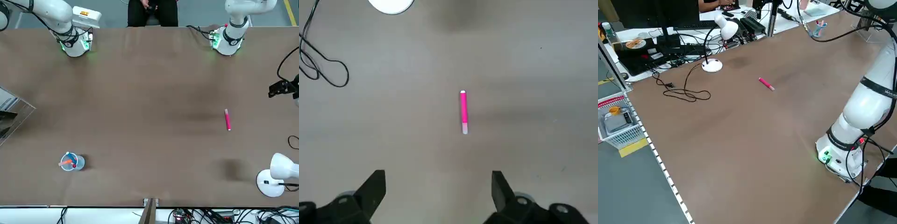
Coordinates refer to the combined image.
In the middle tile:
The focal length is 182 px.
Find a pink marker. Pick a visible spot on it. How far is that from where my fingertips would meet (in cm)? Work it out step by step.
Where the fingertips would meet: at (439, 173), depth ≈ 15.6 cm
Pink marker: at (463, 112), depth ≈ 54.6 cm
Ahead = object depth - fingertip depth = 54.6 - 15.6 = 39.0 cm
Right of the fingertips ≈ 5.1 cm
Down from the fingertips ≈ -5.6 cm
Straight-line distance = sqrt(ahead^2 + right^2 + down^2) = sqrt(39.0^2 + 5.1^2 + (-5.6)^2) = 39.7 cm
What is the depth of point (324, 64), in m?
0.526
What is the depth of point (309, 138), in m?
0.579
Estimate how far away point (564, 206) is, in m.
0.089
